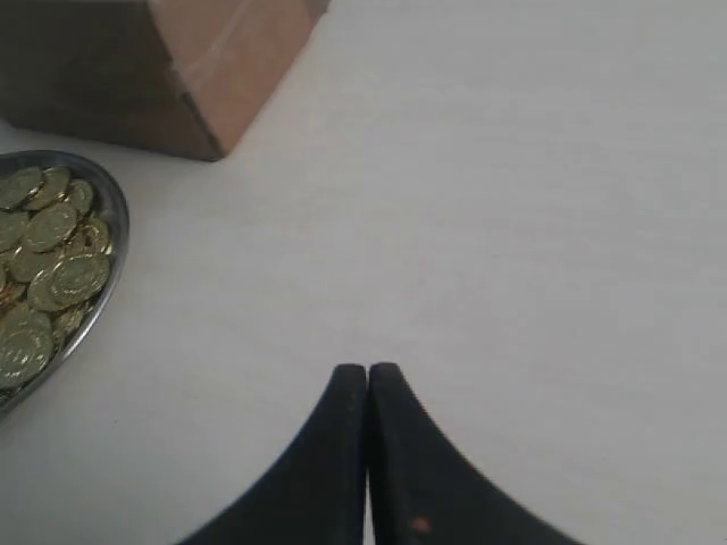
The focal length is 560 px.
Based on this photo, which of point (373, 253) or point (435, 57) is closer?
point (373, 253)

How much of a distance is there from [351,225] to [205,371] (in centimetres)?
10.4

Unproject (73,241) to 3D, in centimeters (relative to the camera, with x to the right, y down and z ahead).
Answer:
(-16.1, -0.6, 31.5)

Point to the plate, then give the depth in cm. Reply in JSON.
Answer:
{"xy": [114, 234], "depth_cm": 31.2}

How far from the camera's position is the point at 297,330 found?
26.5 cm

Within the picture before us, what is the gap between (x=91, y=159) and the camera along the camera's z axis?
14.58 inches

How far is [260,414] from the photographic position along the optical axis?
0.797ft

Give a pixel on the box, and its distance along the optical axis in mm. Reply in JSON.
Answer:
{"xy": [217, 68], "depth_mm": 311}

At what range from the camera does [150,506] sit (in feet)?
0.751

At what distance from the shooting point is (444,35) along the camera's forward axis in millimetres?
384

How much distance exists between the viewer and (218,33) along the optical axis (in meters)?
0.305

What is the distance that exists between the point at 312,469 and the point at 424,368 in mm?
170

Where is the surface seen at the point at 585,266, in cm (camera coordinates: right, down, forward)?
(10.2, 0.7, 25.8)

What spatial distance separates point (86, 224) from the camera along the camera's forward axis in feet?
1.051

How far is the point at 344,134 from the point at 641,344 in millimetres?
199

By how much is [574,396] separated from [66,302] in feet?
0.804

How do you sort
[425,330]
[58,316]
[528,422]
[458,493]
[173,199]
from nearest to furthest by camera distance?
[458,493], [528,422], [425,330], [58,316], [173,199]

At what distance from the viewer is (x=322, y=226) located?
301mm

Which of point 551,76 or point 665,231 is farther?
point 551,76
